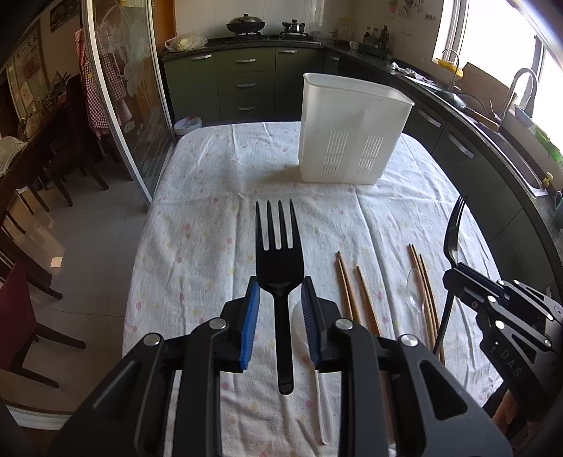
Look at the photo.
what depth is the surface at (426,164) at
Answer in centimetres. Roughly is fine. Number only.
39

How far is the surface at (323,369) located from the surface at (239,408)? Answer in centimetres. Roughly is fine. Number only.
16

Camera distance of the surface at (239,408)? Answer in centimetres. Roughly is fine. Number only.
15

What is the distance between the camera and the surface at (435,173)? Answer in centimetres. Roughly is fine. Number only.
38

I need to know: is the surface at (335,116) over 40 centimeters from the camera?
No.

